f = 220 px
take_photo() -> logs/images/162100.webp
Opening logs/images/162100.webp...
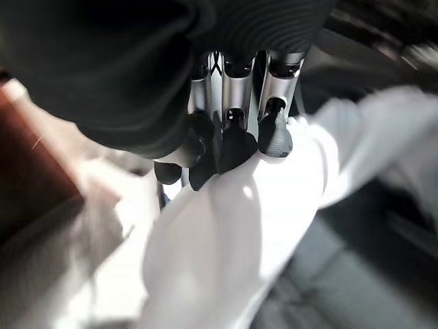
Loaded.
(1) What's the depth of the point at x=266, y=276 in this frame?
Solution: 105 millimetres
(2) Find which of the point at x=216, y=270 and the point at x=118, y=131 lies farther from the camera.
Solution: The point at x=216, y=270
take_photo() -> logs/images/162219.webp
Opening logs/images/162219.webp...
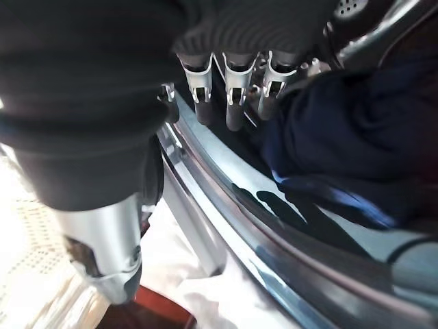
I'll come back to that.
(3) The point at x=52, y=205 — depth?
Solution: 67 millimetres
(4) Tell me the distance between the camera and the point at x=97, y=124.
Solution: 55 millimetres
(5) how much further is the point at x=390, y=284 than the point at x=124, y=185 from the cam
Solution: 34 millimetres
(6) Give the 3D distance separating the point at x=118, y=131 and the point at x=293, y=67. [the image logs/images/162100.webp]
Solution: 86 millimetres
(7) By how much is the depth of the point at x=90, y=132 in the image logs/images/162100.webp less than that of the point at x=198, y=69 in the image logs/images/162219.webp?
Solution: 63 millimetres
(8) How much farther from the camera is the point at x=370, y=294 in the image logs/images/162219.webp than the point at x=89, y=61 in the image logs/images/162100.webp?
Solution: 62 millimetres
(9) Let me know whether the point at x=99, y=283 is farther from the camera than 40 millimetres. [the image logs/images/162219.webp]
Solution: Yes
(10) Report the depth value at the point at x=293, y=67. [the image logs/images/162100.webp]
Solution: 102 millimetres
